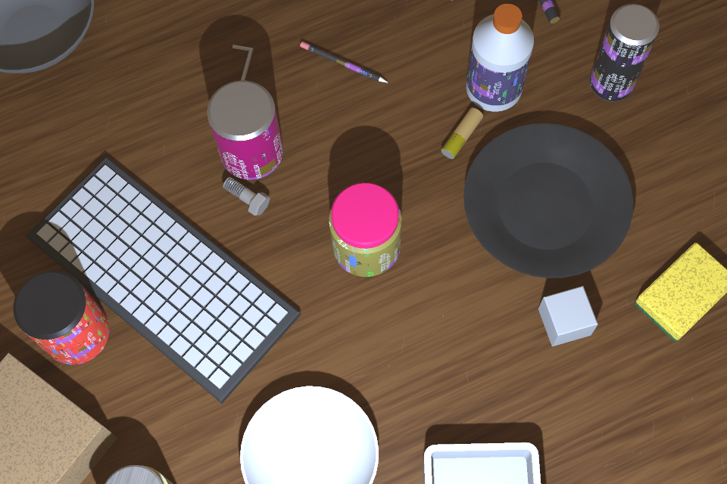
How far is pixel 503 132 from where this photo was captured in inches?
50.08

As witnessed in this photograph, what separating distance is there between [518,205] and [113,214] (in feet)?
1.521

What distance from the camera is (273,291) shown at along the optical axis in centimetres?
119.1

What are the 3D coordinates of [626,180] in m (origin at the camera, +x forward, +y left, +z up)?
(1.221, -0.299, 0.070)

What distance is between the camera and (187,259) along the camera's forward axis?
1.203 meters

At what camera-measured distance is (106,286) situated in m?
1.193

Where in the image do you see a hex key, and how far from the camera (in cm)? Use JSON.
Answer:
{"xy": [248, 59], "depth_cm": 130.9}

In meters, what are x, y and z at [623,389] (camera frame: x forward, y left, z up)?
(1.158, -0.281, -0.160)

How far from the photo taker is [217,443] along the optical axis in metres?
1.145

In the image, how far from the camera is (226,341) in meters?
1.168

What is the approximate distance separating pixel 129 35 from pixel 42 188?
0.224 meters

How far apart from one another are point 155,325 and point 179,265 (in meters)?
0.075

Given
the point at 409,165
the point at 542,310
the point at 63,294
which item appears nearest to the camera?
the point at 63,294

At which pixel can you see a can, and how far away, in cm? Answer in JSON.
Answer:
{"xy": [245, 129], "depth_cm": 115.6}

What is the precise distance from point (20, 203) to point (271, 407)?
0.392 metres

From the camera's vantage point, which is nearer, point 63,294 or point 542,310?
point 63,294

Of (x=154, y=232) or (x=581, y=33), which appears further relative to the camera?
(x=581, y=33)

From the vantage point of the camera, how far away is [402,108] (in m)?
1.286

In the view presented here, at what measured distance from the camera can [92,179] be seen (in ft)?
4.070
